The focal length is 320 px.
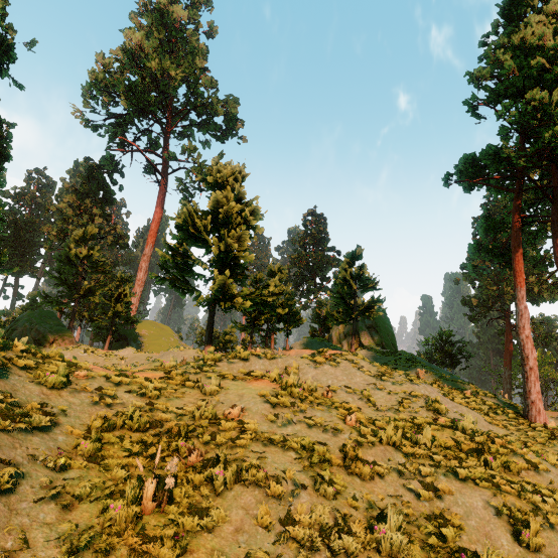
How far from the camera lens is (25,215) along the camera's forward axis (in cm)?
6519

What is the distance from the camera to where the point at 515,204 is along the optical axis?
1677 cm

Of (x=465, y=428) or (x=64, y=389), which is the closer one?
(x=64, y=389)

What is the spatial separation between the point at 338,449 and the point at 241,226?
10.8 m

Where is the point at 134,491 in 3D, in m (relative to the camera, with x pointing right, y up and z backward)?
(-1.92, -2.83, -4.27)

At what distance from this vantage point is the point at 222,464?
5294mm

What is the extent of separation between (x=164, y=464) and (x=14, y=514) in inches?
81.2

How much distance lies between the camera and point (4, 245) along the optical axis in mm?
61883

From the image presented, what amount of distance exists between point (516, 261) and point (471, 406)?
7.56m

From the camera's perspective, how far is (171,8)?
155 feet

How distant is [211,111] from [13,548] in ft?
173

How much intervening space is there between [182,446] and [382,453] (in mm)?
4336

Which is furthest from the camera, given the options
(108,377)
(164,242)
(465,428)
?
(164,242)

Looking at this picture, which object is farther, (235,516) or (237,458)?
(237,458)

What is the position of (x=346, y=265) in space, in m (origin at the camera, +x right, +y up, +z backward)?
(3.73, 0.72, -17.52)

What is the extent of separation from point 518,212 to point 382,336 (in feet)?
42.4

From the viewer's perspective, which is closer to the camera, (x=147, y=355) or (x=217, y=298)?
(x=217, y=298)

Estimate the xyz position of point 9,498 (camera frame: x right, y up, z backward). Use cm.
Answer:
(-323, -264, -391)

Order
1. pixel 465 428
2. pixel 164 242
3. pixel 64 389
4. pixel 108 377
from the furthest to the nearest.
pixel 164 242, pixel 465 428, pixel 108 377, pixel 64 389

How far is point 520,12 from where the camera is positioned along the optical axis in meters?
18.2

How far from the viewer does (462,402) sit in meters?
14.7

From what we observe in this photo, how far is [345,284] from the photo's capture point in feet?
57.8

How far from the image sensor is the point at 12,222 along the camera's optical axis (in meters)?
61.1
